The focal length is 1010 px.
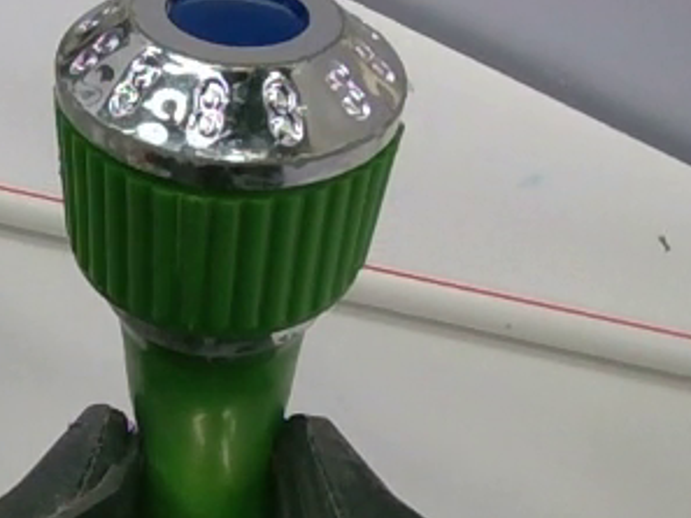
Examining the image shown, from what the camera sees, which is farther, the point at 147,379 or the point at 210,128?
the point at 147,379

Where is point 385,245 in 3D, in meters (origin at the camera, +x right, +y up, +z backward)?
(0.021, 0.008, -0.594)

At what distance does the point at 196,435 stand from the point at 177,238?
29mm

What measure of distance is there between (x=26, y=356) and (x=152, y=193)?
45.9 centimetres

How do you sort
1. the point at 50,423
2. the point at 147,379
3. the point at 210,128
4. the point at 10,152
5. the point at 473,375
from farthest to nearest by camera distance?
1. the point at 10,152
2. the point at 473,375
3. the point at 50,423
4. the point at 147,379
5. the point at 210,128

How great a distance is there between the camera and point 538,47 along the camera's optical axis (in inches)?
27.12

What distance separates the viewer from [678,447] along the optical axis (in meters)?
0.529

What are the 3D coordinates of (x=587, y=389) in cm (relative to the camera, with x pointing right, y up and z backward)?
(12.5, -6.9, -54.5)

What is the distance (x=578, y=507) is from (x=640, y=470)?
41mm

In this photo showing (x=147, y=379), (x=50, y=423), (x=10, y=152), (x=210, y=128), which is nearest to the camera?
(x=210, y=128)

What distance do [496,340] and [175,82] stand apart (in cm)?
47.6

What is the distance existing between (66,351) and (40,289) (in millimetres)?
47

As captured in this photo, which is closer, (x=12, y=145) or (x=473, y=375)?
(x=473, y=375)

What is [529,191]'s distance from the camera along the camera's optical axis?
0.634m

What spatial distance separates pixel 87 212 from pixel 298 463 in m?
0.041

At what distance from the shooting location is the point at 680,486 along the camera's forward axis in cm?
51.4

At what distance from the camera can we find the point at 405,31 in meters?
0.725

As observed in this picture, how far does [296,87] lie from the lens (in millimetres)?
100

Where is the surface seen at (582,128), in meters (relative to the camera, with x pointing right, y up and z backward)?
(0.150, 0.083, -0.675)

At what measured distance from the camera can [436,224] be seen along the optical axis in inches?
24.00

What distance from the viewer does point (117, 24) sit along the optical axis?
104mm

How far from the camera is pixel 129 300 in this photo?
0.349 ft
